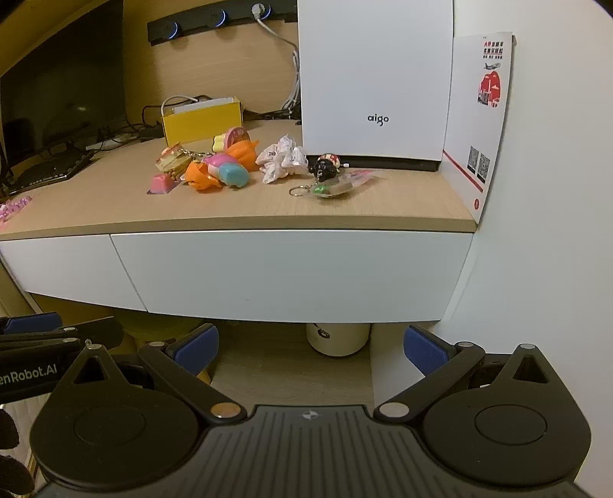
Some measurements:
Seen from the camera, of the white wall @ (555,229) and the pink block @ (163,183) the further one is the pink block.
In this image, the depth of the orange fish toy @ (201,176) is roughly 13.7 in.
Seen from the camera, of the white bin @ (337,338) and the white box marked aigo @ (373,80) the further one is the white bin.
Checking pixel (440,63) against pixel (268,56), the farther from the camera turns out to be pixel (268,56).
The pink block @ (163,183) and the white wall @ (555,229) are 18.4 in apart.
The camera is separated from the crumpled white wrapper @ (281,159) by 14.5 in.
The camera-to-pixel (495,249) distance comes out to 10.2 in.
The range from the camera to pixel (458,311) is 13.7 in.
